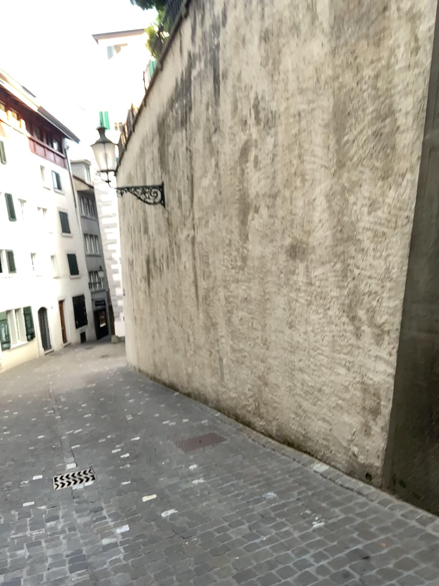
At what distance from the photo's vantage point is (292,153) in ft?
12.7

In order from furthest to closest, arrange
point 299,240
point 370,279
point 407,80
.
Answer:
1. point 299,240
2. point 370,279
3. point 407,80

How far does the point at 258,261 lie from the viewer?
467 centimetres

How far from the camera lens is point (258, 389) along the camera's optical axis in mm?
4949

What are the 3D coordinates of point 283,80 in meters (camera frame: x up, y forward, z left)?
(1.68, 3.97, -0.53)

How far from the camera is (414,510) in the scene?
2.73 m

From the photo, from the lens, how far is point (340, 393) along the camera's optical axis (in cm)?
343

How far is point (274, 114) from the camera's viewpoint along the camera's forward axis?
416 cm

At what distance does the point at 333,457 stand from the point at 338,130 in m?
2.30

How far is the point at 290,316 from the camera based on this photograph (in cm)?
411

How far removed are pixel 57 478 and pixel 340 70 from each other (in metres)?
4.07

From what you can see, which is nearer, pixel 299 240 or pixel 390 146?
pixel 390 146

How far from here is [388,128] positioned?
2768 mm

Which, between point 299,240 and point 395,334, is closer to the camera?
point 395,334

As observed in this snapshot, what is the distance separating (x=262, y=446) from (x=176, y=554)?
197 cm

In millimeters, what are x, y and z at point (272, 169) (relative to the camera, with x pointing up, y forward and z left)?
(1022, 4266, -468)

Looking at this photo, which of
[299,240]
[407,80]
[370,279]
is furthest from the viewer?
[299,240]

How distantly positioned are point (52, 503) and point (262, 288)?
8.32 ft

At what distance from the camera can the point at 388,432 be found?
2861 mm

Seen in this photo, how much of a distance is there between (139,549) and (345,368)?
1730 mm

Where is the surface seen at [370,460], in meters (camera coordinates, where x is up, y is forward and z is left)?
(-1.10, 3.10, -0.96)

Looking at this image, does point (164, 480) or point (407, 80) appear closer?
point (407, 80)

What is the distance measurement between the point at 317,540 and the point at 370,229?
1.79 m
